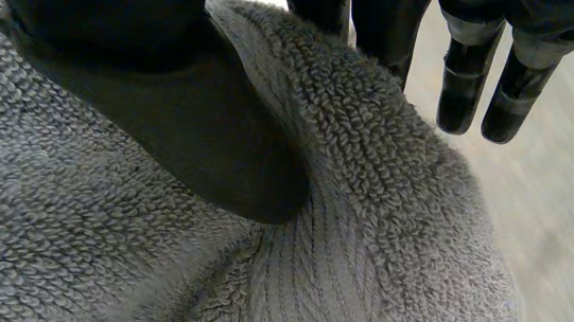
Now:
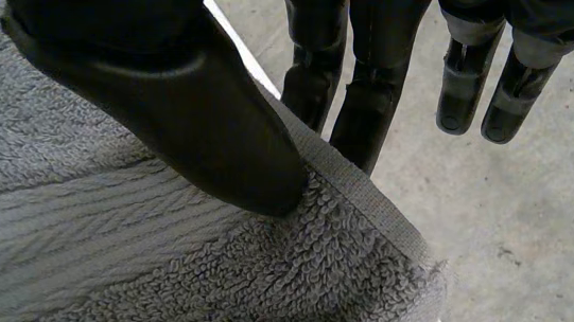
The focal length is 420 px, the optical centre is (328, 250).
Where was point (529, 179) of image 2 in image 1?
out of view
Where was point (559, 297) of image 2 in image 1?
out of view
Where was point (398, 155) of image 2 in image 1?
out of view
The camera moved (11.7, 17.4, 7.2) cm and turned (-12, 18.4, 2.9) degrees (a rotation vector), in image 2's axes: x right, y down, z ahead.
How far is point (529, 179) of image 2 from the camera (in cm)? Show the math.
Same point in image 1: out of view, so can't triangulate
Depth by eye ≈ 45.4 cm
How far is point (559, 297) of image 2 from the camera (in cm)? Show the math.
Same point in image 1: out of view, so can't triangulate
Depth by eye ≈ 45.1 cm
